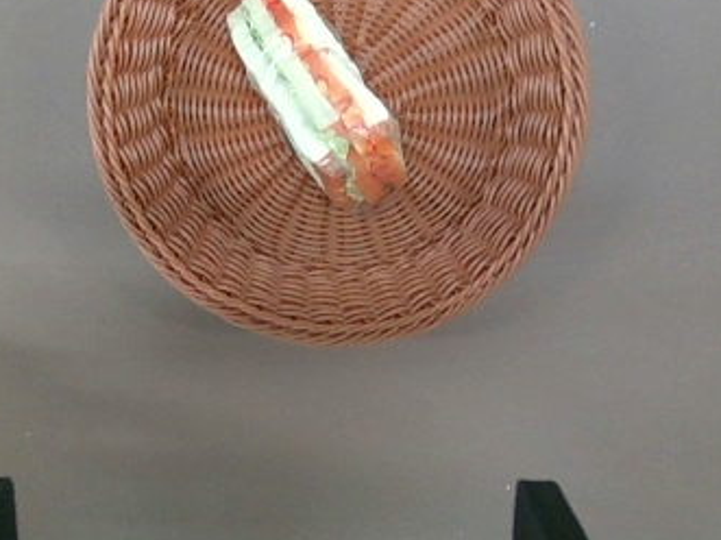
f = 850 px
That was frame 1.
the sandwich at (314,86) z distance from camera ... 17.2 inches
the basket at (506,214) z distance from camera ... 20.8 inches
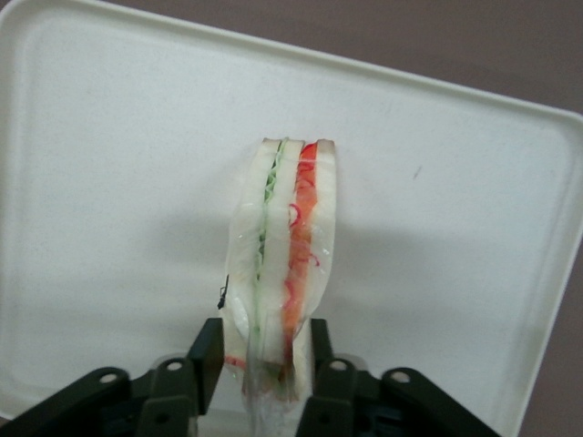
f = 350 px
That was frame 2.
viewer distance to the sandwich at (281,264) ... 6.6 inches
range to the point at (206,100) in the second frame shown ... 8.6 inches
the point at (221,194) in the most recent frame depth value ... 8.9 inches
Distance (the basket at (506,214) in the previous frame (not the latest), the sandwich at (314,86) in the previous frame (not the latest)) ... 6.3 inches
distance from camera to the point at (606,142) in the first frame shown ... 21.7 inches
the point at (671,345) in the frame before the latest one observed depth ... 23.3 inches
